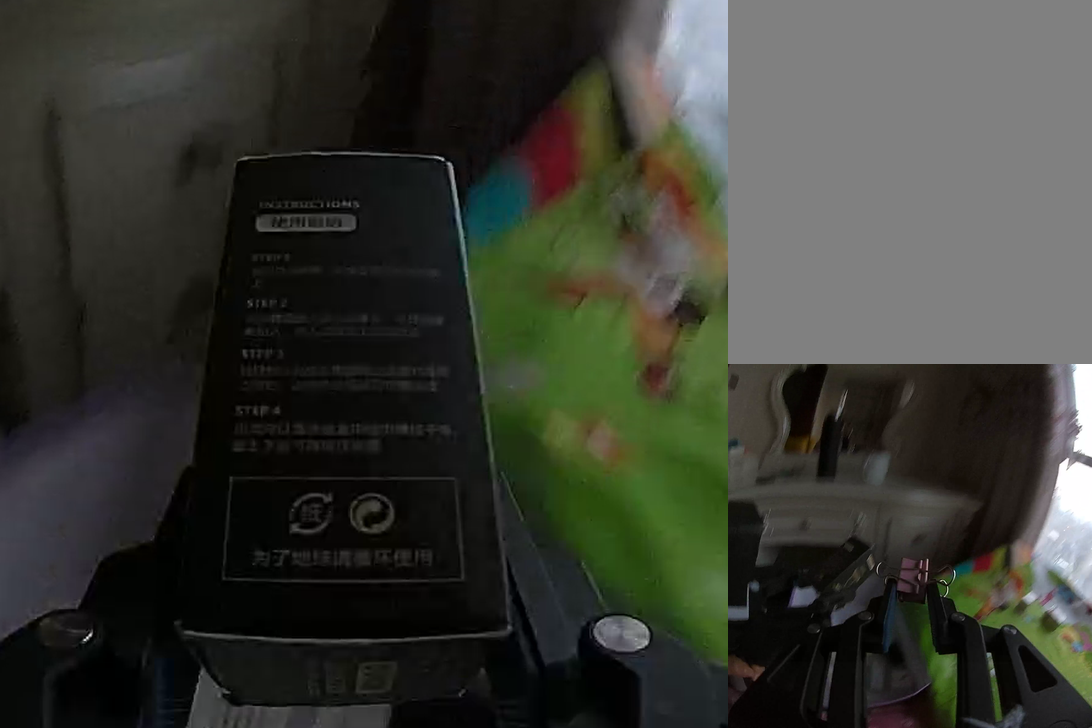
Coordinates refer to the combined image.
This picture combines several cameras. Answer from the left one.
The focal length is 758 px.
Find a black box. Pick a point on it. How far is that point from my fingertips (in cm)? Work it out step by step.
Where the fingertips would meet: pixel (335, 485), depth ≈ 13.1 cm
Black box: pixel (346, 412), depth ≈ 9.8 cm
Ahead = object depth − fingertip depth = 9.8 − 13.1 = -3.3 cm
Right of the fingertips ≈ 0.1 cm
Down from the fingertips ≈ -1.8 cm
Straight-line distance = √(ahead² + right² + down²) = √((-3.3)² + 0.1² + (-1.8)²) = 3.8 cm
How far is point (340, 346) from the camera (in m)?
0.105
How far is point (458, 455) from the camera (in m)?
0.094
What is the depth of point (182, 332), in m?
0.547
